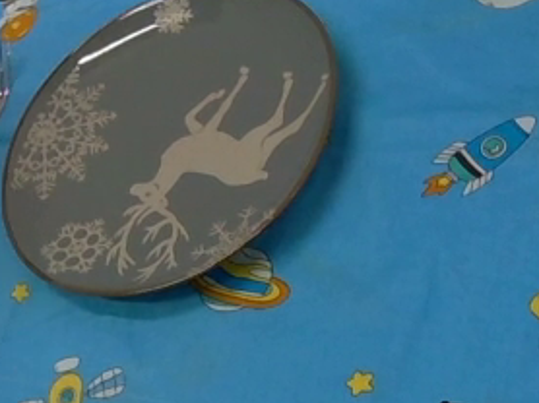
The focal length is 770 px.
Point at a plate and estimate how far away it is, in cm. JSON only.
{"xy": [175, 138], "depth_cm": 44.1}
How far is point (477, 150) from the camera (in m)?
0.359
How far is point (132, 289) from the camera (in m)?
0.391
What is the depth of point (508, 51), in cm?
37.5
